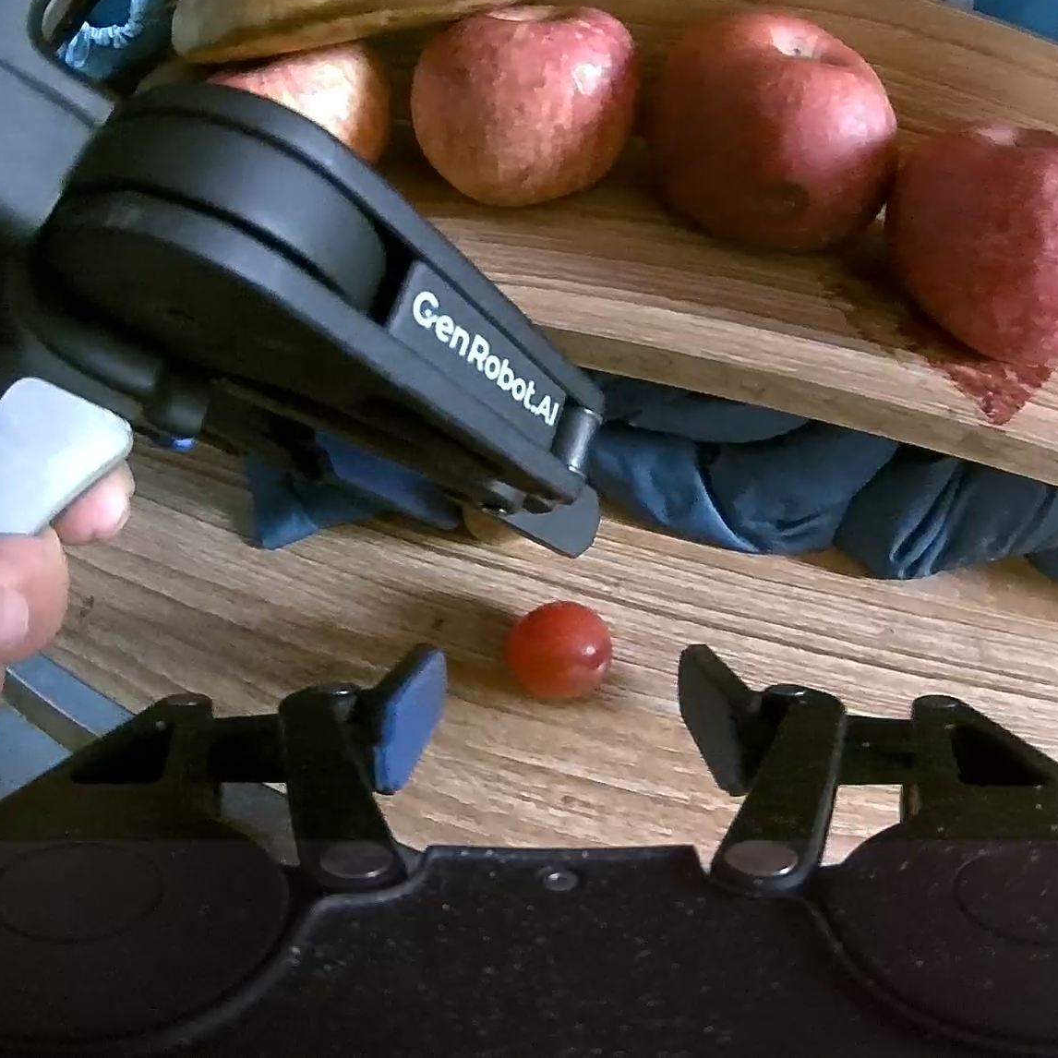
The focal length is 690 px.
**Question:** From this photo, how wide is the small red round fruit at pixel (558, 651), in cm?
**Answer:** 2.7 cm

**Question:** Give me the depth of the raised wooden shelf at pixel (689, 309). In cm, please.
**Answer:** 16.1 cm

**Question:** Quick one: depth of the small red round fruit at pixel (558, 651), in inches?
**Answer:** 6.4 in

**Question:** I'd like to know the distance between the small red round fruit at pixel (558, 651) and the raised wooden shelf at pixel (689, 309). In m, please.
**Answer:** 0.088 m

